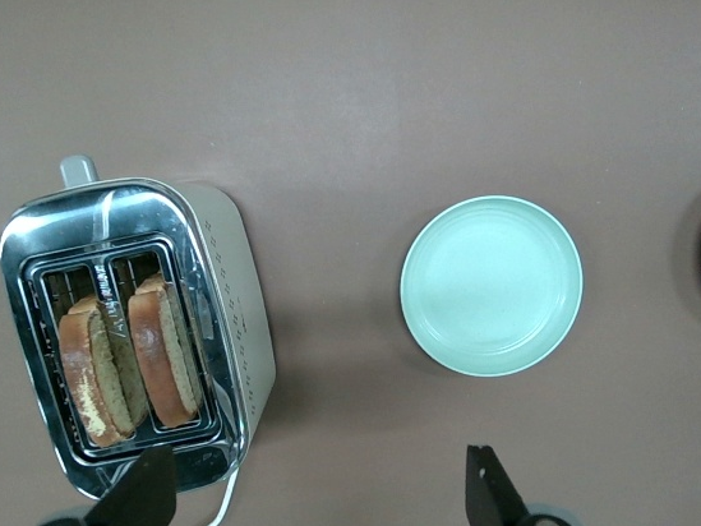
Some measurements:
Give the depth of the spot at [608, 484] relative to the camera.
about 58.8cm
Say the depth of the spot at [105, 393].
about 34.1cm
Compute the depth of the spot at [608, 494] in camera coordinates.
about 58.9cm
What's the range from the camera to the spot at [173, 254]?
about 36.2cm
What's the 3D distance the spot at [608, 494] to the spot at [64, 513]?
about 65.1cm
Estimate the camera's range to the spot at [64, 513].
about 57.8cm
